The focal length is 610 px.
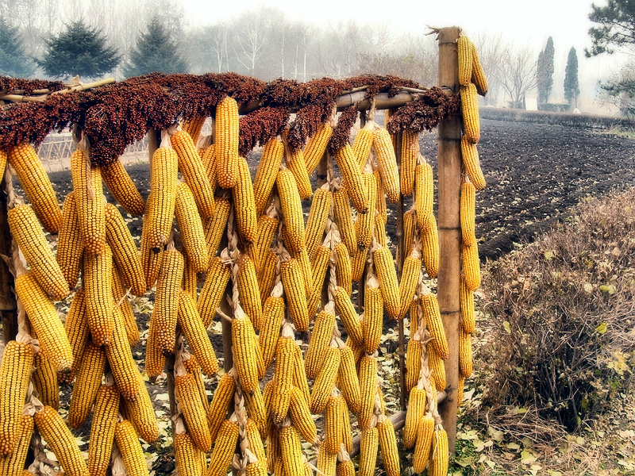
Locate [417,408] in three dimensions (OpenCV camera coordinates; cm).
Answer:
(65, 111, 398)

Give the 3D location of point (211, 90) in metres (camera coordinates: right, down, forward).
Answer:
(-0.46, -0.64, 2.63)

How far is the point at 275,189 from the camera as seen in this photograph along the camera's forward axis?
2914 millimetres

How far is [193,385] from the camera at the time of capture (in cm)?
265

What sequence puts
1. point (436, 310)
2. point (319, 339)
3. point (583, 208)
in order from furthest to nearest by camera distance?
point (583, 208)
point (436, 310)
point (319, 339)

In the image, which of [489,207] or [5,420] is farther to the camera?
[489,207]

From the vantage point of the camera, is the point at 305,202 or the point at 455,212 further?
the point at 305,202

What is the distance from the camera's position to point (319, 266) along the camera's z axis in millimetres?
3199

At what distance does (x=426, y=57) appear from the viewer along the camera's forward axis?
57.9 m

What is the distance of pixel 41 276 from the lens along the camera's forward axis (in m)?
2.15

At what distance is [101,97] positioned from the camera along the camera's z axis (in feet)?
7.61

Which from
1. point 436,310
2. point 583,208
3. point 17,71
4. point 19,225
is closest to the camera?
point 19,225

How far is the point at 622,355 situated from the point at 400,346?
5.98 ft

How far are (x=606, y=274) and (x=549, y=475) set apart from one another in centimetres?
187

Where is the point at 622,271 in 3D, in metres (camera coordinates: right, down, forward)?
(3.10, 0.34, 6.20)

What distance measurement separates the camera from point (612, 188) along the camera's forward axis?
51.7 ft

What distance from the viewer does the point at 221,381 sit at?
9.41 feet

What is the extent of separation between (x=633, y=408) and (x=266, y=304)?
3960 millimetres

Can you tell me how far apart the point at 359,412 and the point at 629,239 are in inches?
215

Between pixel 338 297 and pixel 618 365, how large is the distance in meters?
2.63

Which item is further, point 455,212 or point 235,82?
point 455,212

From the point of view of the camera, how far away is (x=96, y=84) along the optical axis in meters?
2.45

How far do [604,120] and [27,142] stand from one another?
1767 inches
